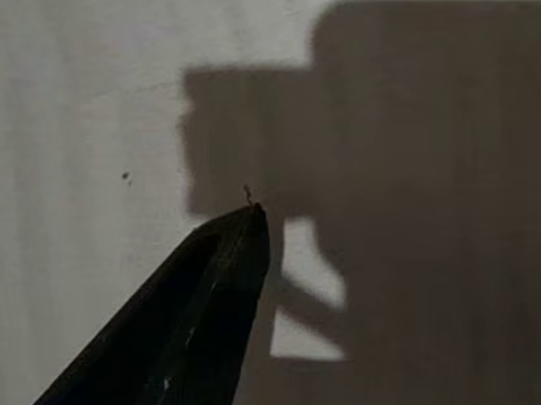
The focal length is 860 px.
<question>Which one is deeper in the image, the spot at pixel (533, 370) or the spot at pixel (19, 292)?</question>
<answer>spot at pixel (19, 292)</answer>
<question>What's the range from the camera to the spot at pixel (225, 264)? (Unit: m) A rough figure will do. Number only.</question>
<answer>0.11</answer>
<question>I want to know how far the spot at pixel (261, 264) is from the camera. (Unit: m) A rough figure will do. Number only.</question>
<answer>0.13</answer>
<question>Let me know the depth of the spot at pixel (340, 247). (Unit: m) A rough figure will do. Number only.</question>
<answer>0.15</answer>
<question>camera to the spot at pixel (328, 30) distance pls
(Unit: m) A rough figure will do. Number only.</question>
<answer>0.14</answer>
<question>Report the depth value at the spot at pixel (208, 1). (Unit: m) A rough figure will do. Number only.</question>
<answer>0.15</answer>
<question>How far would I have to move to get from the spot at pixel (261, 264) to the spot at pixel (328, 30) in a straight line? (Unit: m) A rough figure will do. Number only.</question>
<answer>0.04</answer>
